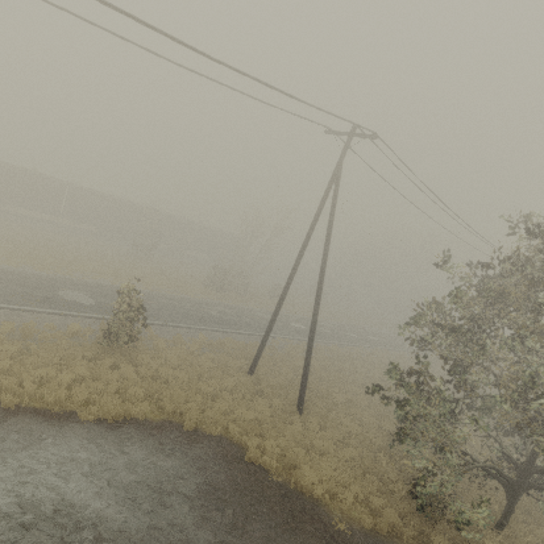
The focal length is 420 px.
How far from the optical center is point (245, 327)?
29870mm

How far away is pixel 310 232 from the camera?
765 inches

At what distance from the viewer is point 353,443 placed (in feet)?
55.5

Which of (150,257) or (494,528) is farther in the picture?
(150,257)

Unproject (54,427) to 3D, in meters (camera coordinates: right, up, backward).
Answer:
(-6.26, -4.50, -11.06)

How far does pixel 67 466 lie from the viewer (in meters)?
9.80

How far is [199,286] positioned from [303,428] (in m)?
24.8

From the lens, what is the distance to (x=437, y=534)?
43.3 ft

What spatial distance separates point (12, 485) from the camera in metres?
8.53

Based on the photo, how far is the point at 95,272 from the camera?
31.1 m

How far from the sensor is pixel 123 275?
1249 inches

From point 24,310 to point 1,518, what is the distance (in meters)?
12.4

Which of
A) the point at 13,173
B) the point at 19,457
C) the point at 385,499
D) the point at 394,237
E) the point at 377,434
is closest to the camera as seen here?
the point at 19,457

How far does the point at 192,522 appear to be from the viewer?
965 centimetres

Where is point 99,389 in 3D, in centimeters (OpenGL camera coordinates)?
(-612, -418, -1390)

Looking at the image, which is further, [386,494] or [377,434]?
[377,434]

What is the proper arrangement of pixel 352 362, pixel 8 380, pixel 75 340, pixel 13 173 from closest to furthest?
pixel 8 380 < pixel 75 340 < pixel 352 362 < pixel 13 173

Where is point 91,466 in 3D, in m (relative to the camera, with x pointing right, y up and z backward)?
(-4.74, -5.15, -10.15)

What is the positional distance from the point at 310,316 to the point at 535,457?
32.8m

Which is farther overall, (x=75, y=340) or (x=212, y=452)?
(x=75, y=340)

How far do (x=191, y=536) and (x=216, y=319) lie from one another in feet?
65.8

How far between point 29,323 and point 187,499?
397 inches
